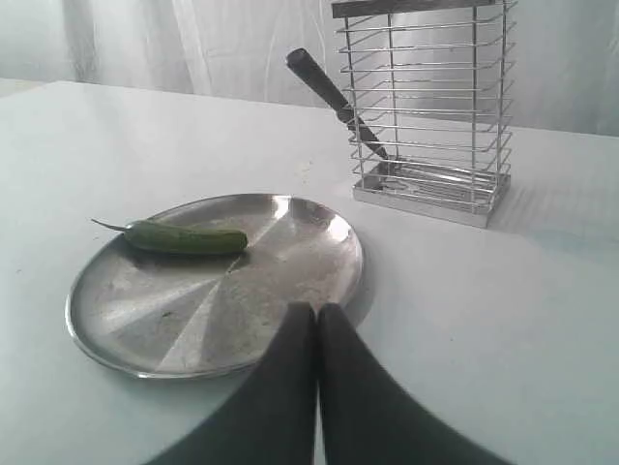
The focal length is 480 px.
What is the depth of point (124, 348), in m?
0.375
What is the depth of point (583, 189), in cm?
53.8
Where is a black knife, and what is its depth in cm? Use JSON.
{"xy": [328, 92], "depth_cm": 49.0}
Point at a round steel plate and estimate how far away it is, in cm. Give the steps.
Position in the image: (271, 281)
Edges: (72, 337), (355, 233)
Span in pixels = sqrt((355 - 72)^2 + (337 - 233)^2) = 302 px
Actual span ≈ 26.4 cm
Depth = focal length * actual span / span in pixels = 480 * 26.4 / 302 = 42.0 cm
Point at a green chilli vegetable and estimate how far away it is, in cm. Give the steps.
Position in the image: (185, 239)
Edges: (167, 254), (170, 224)
Span in pixels = sqrt((170 - 167)^2 + (254 - 224)^2) = 30 px
Actual span ≈ 3.1 cm
Depth = focal length * actual span / span in pixels = 480 * 3.1 / 30 = 49.6 cm
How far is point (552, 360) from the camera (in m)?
0.337
